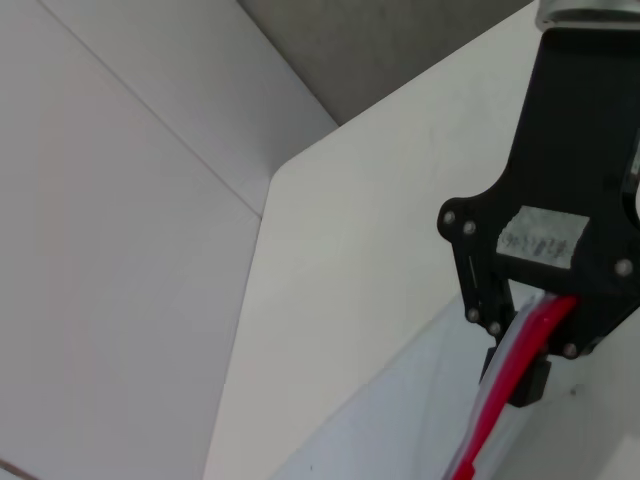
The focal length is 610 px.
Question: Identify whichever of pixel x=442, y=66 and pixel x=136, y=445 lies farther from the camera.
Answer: That would be pixel x=442, y=66.

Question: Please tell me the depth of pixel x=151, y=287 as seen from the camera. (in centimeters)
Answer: It's about 52.4 cm away.

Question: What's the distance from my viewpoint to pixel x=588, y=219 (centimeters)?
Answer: About 19.2 cm.

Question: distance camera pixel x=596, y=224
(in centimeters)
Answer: Depth: 19.1 cm.

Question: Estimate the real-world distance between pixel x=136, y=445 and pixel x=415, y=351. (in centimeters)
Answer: 21.5 cm

